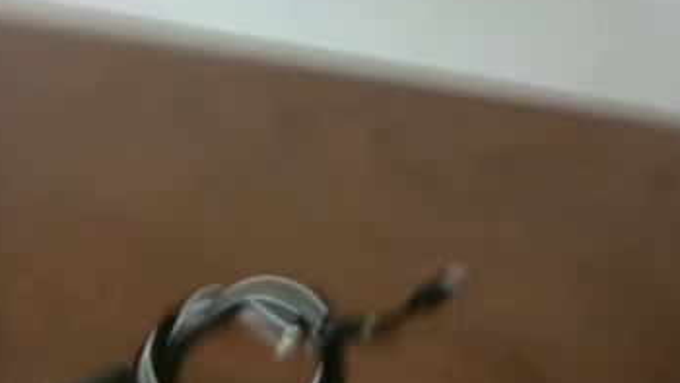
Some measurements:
Please report the distance between the lens and pixel x=591, y=30. In inches, please. Use a full sentence.
Answer:
In this image, the depth of pixel x=591, y=30 is roughly 20.0 inches.
Camera distance of pixel x=189, y=70 (inches)? Use a full sentence.
Answer:
From the lens, pixel x=189, y=70 is about 26.6 inches away.
Give the depth of pixel x=166, y=28 relative to the camera. In inches, please. Use a full sentence.
Answer:
The estimated depth of pixel x=166, y=28 from the camera is 28.7 inches.
Pixel x=647, y=181 or pixel x=74, y=117, which one's closer? Use a full sentence.
Answer:
Looking at pixel x=74, y=117 and pixel x=647, y=181, what sits nearer the lens is pixel x=647, y=181.
Which is closest to the camera between pixel x=544, y=370 and pixel x=434, y=88? Use a full sentence.
Answer:
Of pixel x=544, y=370 and pixel x=434, y=88, the lower depth value goes to pixel x=544, y=370.
